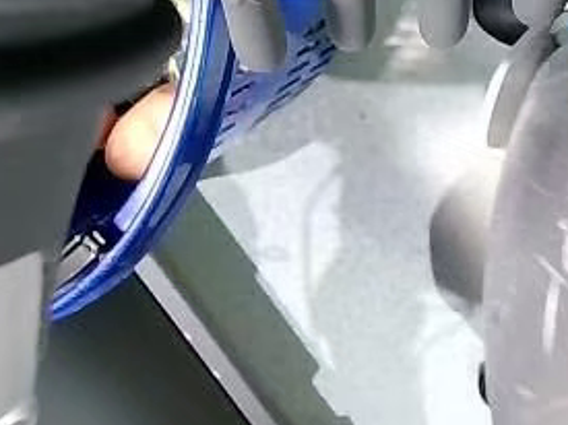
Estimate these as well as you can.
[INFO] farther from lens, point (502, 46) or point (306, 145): Point (306, 145).
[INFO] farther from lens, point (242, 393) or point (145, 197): Point (242, 393).
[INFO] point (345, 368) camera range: 75.6 centimetres.
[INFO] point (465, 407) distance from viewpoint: 71.3 centimetres.
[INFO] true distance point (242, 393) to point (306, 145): 32.1 centimetres.
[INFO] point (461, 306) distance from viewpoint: 67.7 centimetres.
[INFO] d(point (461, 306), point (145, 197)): 46.1 centimetres.
